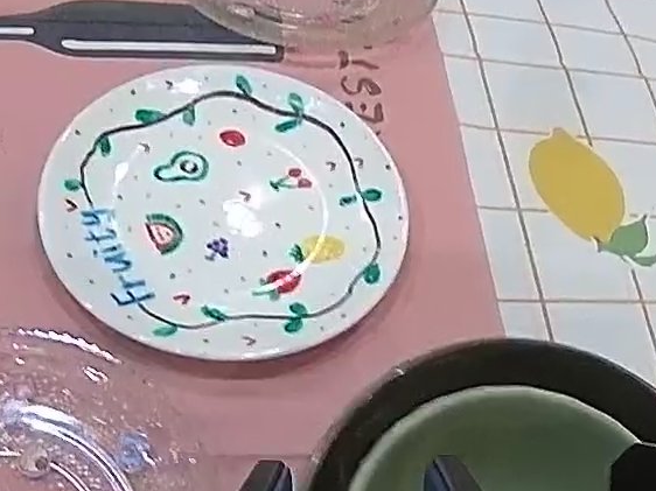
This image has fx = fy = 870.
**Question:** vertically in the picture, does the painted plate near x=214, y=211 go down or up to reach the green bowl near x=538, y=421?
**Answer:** down

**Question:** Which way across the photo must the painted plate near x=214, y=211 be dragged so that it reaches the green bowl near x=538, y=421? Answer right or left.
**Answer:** right

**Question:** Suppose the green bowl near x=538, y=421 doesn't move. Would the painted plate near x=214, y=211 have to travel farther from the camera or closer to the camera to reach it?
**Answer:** closer

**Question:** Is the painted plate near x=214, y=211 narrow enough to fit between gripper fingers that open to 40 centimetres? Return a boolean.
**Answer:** true

